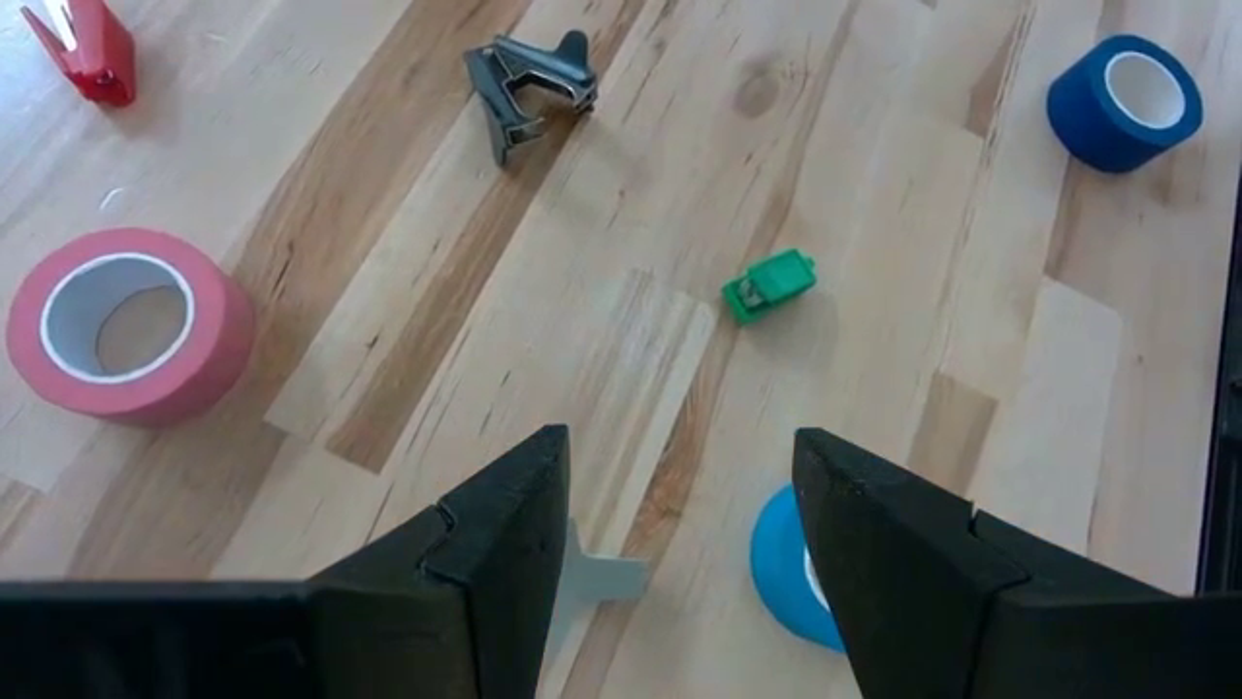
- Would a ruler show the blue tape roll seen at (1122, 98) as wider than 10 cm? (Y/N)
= N
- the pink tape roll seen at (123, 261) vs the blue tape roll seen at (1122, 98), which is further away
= blue tape roll
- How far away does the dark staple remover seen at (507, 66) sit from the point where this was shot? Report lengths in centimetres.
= 25.3
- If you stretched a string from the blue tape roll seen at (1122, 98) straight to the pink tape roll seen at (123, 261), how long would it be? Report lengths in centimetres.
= 43.0
